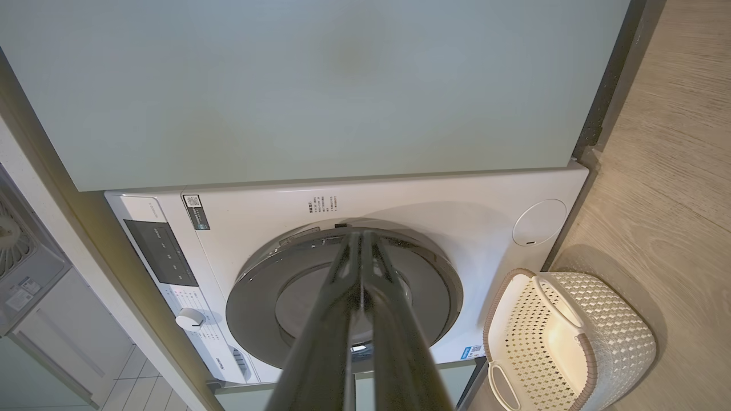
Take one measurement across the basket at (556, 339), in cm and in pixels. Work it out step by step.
True span ≈ 32.0 cm
Edge pixels: (484, 339), (654, 339)
Span in pixels = 654 - 484 = 170 px
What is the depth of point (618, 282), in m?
0.469
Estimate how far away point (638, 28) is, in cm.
38.9
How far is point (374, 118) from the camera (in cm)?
39.3
